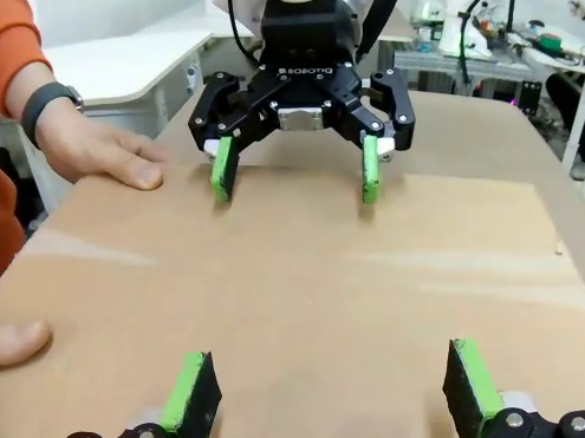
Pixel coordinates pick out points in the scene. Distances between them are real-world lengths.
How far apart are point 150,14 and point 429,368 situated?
2325 mm

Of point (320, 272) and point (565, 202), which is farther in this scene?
point (565, 202)

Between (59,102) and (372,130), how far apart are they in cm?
26.1

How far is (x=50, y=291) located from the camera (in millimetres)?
213

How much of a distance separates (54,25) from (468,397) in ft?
5.832

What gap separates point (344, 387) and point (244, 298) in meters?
0.069

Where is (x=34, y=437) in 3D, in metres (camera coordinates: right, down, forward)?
(-0.110, 0.092, 0.143)

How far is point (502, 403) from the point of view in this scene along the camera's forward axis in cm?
9.7

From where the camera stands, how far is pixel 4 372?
167 mm

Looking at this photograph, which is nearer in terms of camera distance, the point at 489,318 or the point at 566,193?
the point at 489,318

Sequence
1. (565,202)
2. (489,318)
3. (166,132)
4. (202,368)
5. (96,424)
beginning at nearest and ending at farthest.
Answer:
1. (202,368)
2. (96,424)
3. (489,318)
4. (565,202)
5. (166,132)

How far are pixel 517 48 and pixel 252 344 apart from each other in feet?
5.977

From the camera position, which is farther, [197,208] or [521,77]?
[521,77]

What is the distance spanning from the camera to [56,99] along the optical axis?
32.2cm

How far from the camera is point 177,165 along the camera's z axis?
0.317 metres

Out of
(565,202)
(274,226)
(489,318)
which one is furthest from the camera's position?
(565,202)

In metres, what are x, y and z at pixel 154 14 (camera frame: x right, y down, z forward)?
(-0.744, -1.100, 2.051)

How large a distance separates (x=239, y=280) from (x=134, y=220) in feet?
0.300

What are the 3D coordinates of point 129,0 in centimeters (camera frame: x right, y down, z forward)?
(-79.4, -106.5, 180.1)

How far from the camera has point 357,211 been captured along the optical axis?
0.269 meters

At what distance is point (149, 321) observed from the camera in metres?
0.199

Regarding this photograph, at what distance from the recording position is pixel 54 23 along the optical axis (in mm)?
1358

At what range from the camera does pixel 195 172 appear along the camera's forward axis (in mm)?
309
